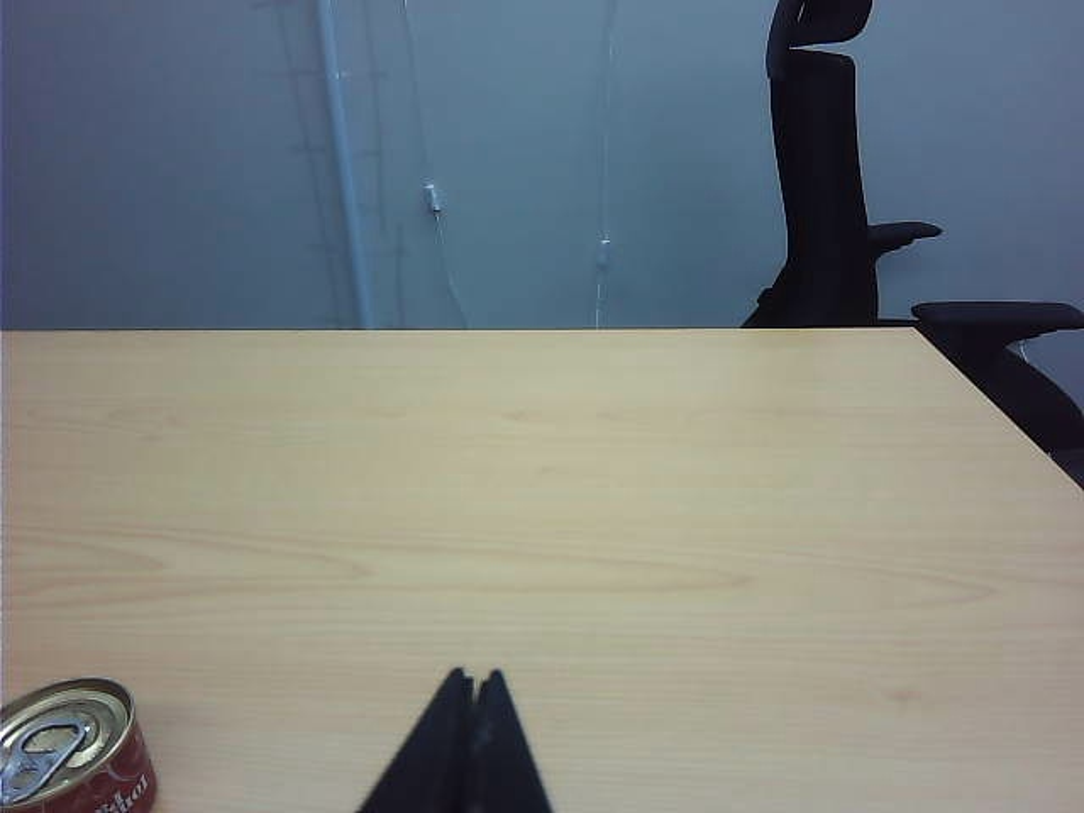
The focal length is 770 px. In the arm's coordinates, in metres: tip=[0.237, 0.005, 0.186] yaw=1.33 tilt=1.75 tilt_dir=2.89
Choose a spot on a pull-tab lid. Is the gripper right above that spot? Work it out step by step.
Pull-tab lid: pixel (68, 746)
Spot straight below the gripper: below the image
Error right in the image ≈ -0.158 m
Error up in the image ≈ 0.121 m
Image right, in the arm's axes = (cos(yaw), sin(yaw)) = (cos(1.33), sin(1.33)) = (0.238, 0.971)
Image up, in the arm's axes = (-sin(yaw), cos(yaw)) = (-0.971, 0.238)
Move = error right × image right + error up × image up = -0.158 × (0.238, 0.971) + 0.121 × (-0.971, 0.238) = (-0.155, -0.125) m
Target = tip + move = (0.237, 0.005) + (-0.155, -0.125) = (0.082, -0.120) m
Distance to move = √((-0.155)² + (-0.125)²) = 0.199 m
Lined up (within 0.02 m)? 0.199 ≥ 0.02, so no
